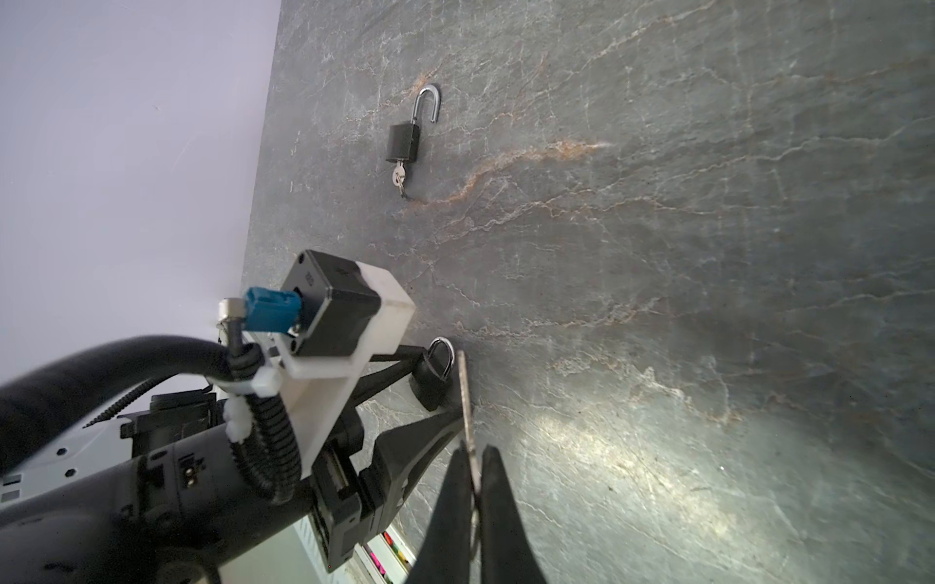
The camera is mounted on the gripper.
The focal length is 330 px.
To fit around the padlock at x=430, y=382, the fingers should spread thirty millimetres.
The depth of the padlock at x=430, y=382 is two hundred fifty millimetres.
